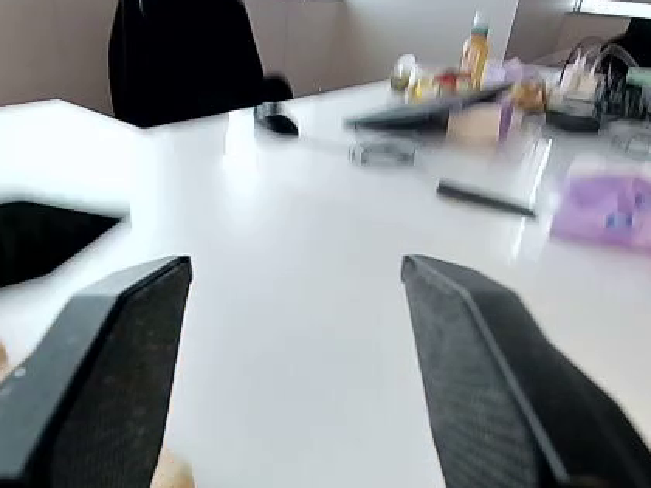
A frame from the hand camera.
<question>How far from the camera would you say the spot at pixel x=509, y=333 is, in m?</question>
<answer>0.068</answer>
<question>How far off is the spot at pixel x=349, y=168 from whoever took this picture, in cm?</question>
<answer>71.6</answer>
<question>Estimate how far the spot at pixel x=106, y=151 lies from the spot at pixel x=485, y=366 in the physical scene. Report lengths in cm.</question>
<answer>73.2</answer>
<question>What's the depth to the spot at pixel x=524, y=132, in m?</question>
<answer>0.967</answer>
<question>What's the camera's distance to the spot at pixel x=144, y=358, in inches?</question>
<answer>3.1</answer>
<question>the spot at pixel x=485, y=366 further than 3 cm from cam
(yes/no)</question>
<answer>yes</answer>
